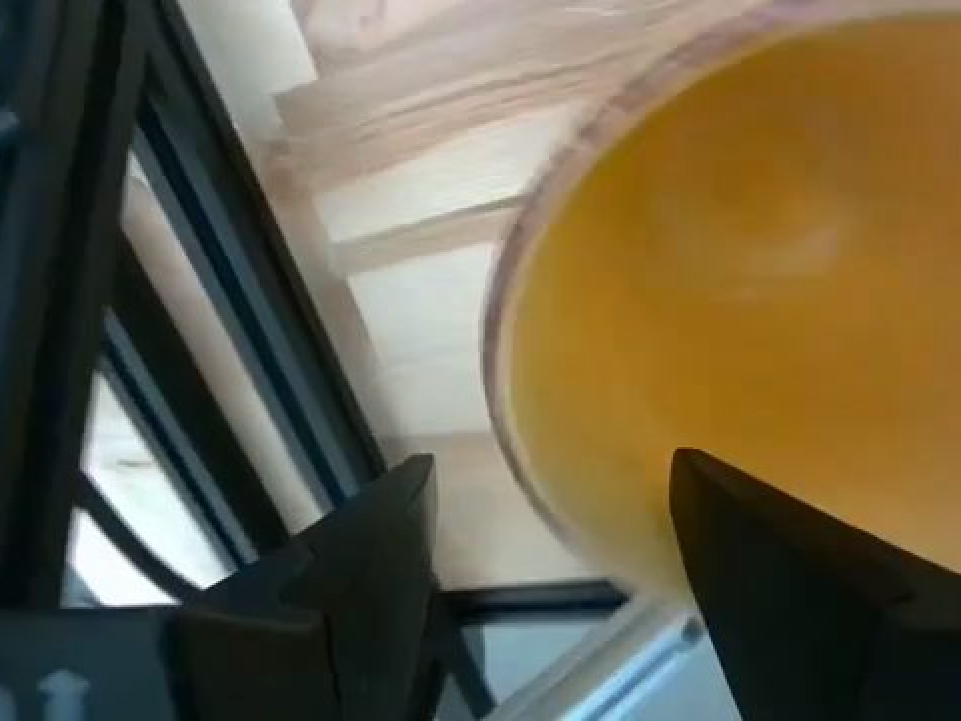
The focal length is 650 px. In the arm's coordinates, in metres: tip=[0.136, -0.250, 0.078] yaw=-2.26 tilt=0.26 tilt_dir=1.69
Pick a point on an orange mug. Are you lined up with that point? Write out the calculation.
Orange mug: pixel (805, 261)
Where the gripper would land: (551, 479)
Gap right in the image ~ 0.049 m
Gap up in the image ~ 0.019 m
Image right, in the arm's axes = (cos(yaw), sin(yaw)) = (cos(-2.26), sin(-2.26)) = (-0.636, -0.772)
Image up, in the arm's axes = (-sin(yaw), cos(yaw)) = (0.772, -0.636)
Move = gap right * image right + gap up * image up = 0.049 * (-0.636, -0.772) + 0.019 * (0.772, -0.636) = (-0.016, -0.050) m
Target = tip + move = (0.136, -0.250) + (-0.016, -0.050) = (0.120, -0.300) m
Distance to move = sqrt((-0.016)**2 + (-0.050)**2) = 0.052 m
Lined up (within 0.02 m)? 0.052 >= 0.02, so no
